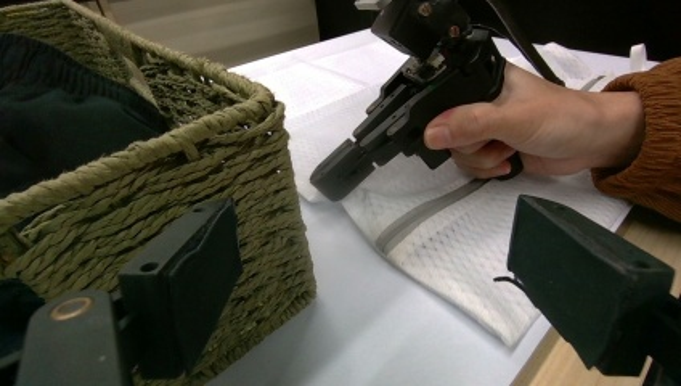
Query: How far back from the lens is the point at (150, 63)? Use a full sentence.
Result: The distance from the camera to the point at (150, 63) is 7.8 inches.
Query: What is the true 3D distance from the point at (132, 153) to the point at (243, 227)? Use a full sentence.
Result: In the real scene, the point at (132, 153) and the point at (243, 227) are separated by 2.1 inches, point to point.
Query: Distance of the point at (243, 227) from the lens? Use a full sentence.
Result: The z-distance from the camera to the point at (243, 227) is 5.4 inches.
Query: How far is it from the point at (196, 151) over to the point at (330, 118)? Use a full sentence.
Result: A straight line from the point at (196, 151) to the point at (330, 118) would be 11.0 inches long.
